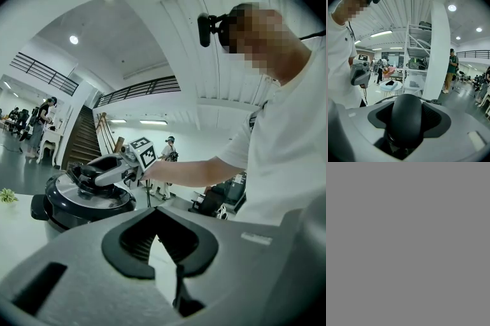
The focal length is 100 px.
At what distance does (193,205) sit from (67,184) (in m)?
2.391

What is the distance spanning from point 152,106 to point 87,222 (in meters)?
3.347

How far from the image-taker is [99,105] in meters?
4.404

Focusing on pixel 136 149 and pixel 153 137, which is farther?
pixel 153 137

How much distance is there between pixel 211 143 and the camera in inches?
116.19

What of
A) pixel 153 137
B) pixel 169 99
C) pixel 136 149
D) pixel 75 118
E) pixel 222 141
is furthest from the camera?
pixel 153 137

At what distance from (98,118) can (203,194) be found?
5516 mm

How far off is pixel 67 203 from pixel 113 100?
5.329m

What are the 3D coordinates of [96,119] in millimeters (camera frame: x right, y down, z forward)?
(-3369, -2235, 3993)

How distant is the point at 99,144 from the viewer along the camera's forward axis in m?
3.310

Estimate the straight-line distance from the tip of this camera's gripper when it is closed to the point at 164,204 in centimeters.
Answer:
243.2

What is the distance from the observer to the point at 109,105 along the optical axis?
11.910ft

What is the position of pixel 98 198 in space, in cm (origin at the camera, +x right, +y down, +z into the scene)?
(-13.6, 7.8, 17.1)

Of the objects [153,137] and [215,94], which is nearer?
[215,94]

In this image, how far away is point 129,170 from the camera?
9.56 inches

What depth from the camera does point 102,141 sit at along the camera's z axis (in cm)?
339.9

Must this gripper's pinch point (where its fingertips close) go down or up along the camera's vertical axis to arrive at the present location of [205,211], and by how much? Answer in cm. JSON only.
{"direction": "down", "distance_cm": 109.4}

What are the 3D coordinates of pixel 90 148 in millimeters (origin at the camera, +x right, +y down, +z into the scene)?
(-2482, -499, 2762)

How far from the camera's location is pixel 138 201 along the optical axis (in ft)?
6.330

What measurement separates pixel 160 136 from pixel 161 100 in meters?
1.404

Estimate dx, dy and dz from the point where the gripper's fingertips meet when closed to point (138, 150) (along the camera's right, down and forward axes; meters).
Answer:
(-0.061, -0.085, 0.136)

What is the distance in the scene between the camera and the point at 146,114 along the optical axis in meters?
3.594

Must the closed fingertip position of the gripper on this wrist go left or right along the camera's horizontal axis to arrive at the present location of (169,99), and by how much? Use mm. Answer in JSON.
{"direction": "right", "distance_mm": 226}

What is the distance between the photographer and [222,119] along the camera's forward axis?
243.7cm

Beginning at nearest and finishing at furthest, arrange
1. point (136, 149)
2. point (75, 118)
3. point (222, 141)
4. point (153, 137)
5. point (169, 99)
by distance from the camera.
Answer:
point (136, 149)
point (75, 118)
point (169, 99)
point (222, 141)
point (153, 137)

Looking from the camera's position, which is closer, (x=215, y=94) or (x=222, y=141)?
(x=215, y=94)

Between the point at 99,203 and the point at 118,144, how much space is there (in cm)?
300.8
